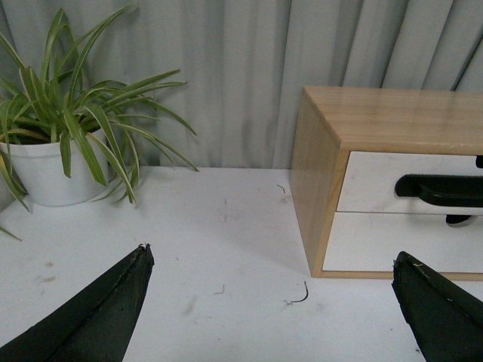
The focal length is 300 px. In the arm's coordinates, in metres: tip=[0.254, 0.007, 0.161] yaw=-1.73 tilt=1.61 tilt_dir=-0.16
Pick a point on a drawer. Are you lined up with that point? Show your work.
Drawer: pixel (370, 182)
Spot straight below the gripper: below the image
Offset right in the image ~ 0.141 m
Offset up in the image ~ 0.223 m
Image right, in the arm's axes = (cos(yaw), sin(yaw)) = (cos(-1.73), sin(-1.73)) = (-0.159, -0.987)
Image up, in the arm's axes = (-sin(yaw), cos(yaw)) = (0.987, -0.159)
Move = offset right * image right + offset up * image up = 0.141 * (-0.159, -0.987) + 0.223 * (0.987, -0.159) = (0.198, -0.175) m
Target = tip + move = (0.254, 0.007) + (0.198, -0.175) = (0.452, -0.168) m
Length of the move = sqrt(0.198**2 + (-0.175)**2) = 0.264 m
Lined up (within 0.02 m)? 0.264 >= 0.02, so no
